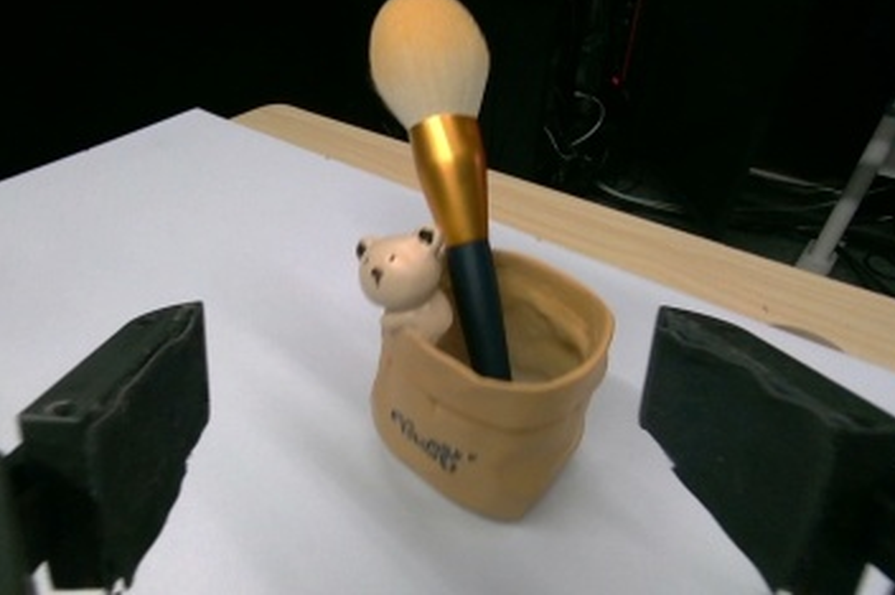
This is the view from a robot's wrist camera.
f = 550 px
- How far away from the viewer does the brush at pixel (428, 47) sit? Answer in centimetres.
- 20.1cm.
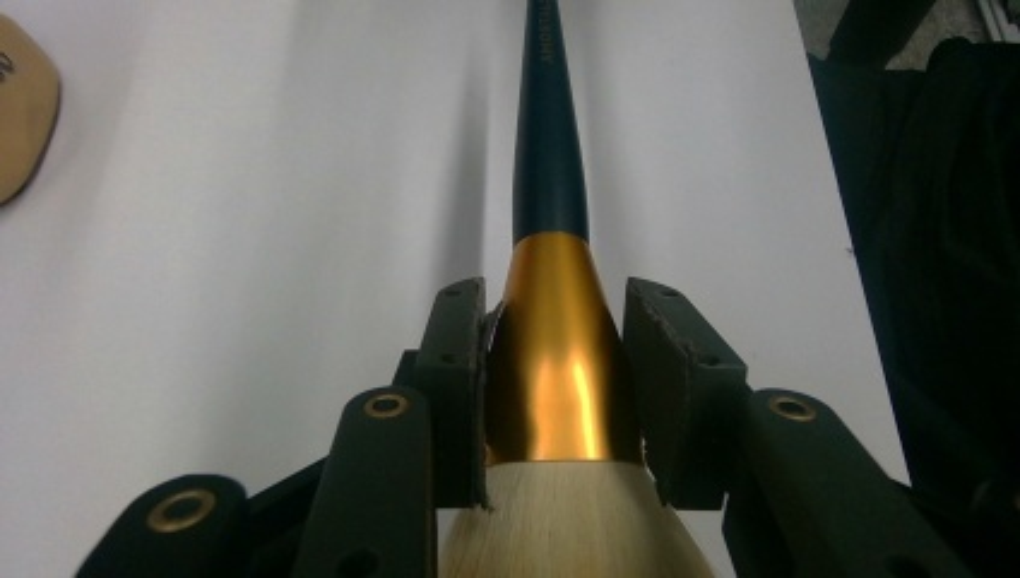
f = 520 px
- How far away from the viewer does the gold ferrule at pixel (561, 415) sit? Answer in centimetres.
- 7.3cm.
